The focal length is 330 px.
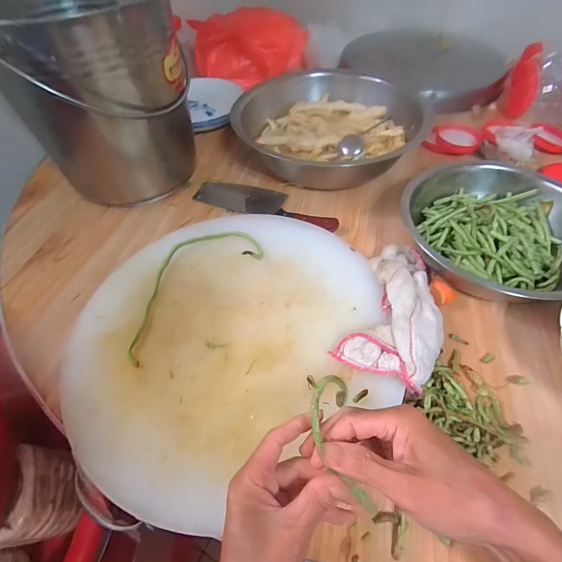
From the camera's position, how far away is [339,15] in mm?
990

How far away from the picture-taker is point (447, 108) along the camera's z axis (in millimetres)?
785

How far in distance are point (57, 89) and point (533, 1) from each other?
109.5cm

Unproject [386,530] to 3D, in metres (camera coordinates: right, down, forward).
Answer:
(0.102, 0.241, 0.318)

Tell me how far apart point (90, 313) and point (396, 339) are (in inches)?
15.46

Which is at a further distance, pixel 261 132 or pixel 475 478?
pixel 261 132

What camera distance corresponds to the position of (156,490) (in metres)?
0.318

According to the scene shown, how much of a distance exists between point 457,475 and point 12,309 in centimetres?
59.3

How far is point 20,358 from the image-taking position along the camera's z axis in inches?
17.74

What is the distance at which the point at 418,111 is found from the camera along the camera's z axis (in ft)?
1.990

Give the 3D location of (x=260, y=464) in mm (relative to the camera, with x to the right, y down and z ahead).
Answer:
(-16, 148, 265)

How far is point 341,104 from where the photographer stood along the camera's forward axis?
2.400 ft

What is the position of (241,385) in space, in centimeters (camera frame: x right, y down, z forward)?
(-4.6, 12.1, 38.1)

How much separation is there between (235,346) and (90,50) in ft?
1.508

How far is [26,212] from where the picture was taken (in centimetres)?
61.9

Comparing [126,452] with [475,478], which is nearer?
[475,478]

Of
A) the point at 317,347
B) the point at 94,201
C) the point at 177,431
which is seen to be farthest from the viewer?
the point at 94,201

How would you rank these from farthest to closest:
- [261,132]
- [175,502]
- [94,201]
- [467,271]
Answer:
[261,132]
[94,201]
[467,271]
[175,502]

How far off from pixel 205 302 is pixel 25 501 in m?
0.294

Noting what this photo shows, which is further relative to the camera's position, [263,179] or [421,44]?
[421,44]

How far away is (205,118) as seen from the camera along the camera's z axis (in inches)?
30.68

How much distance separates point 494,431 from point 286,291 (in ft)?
0.948

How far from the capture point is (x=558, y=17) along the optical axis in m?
0.794
